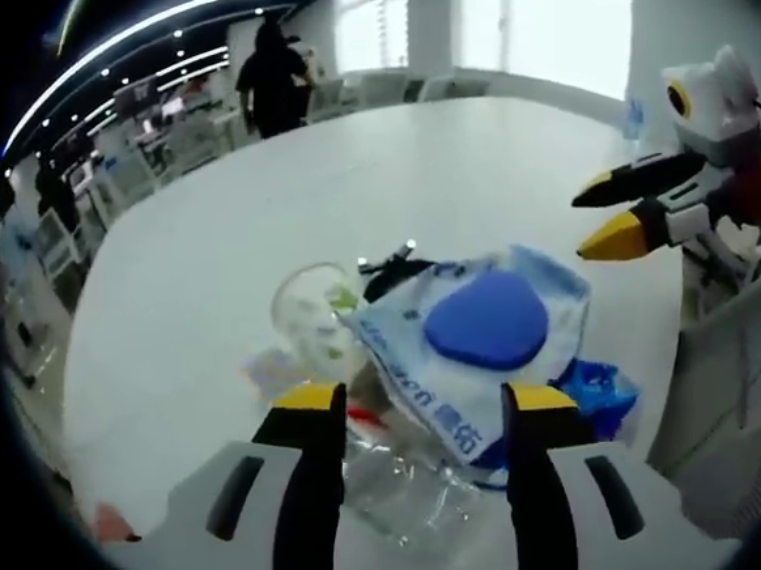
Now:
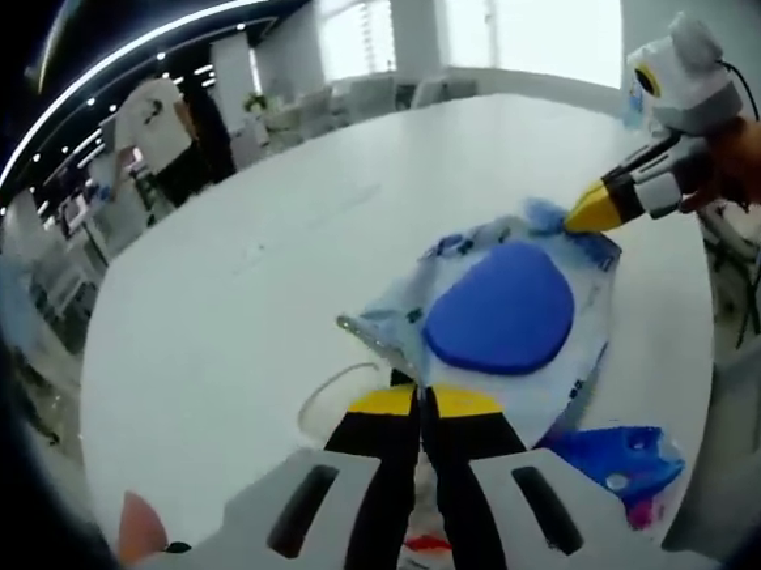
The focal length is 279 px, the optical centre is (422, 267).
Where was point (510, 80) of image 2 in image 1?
[516, 84]
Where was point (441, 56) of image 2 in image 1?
[452, 56]
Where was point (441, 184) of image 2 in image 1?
[432, 163]
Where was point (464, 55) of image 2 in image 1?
[475, 57]
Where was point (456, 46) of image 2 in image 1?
[468, 48]
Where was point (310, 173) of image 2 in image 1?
[316, 148]
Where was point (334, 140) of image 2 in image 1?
[340, 123]
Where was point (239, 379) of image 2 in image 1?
[232, 299]
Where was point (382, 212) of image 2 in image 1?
[377, 180]
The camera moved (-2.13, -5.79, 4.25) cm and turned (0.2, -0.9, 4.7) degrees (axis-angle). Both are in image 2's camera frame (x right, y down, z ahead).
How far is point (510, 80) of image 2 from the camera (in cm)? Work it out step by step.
Match in image 1: (516, 84)
Lens distortion: too large to triangulate
Depth ≈ 192.0 cm
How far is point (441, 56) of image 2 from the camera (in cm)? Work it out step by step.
Match in image 1: (452, 56)
Lens distortion: too large to triangulate
Depth ≈ 215.0 cm
